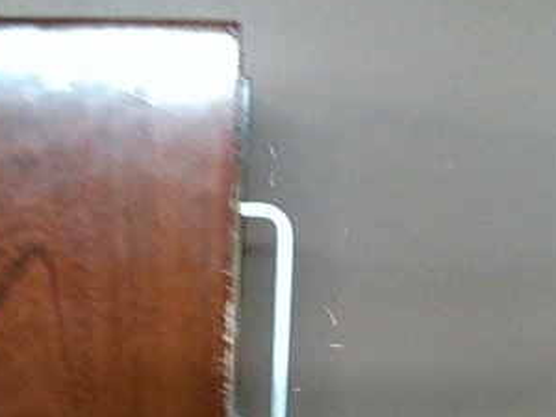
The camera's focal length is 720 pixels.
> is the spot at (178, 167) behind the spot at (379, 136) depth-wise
No.
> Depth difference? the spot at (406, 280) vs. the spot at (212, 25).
The spot at (406, 280) sits 22.5 cm further back.
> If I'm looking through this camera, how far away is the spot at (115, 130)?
Roughly 35.5 cm from the viewpoint.
